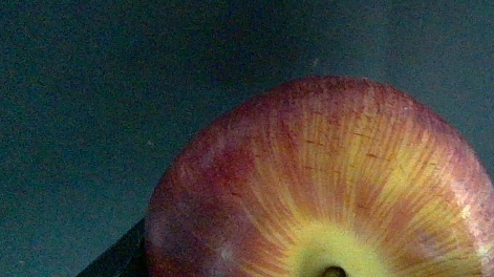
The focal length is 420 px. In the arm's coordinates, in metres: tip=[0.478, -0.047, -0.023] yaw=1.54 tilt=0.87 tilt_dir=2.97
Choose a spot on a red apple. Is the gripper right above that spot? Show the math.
Red apple: pixel (327, 234)
Where the gripper would land: (323, 227)
Gap right in the image ≈ -0.007 m
Gap up in the image ≈ -0.005 m
Image right, in the arm's axes = (cos(yaw), sin(yaw)) = (cos(1.54), sin(1.54)) = (0.031, 1.000)
Image up, in the arm's axes = (-sin(yaw), cos(yaw)) = (-1.000, 0.031)
Move = gap right * image right + gap up * image up = -0.007 * (0.031, 1.000) + (-0.005) * (-1.000, 0.031) = (0.005, -0.007) m
Goal = tip + move = (0.478, -0.047) + (0.005, -0.007) = (0.483, -0.054) m
Distance to move = sqrt(0.005^2 + (-0.007)^2) = 0.009 m
Lined up (within 0.02 m)? 0.009 < 0.02, so yes
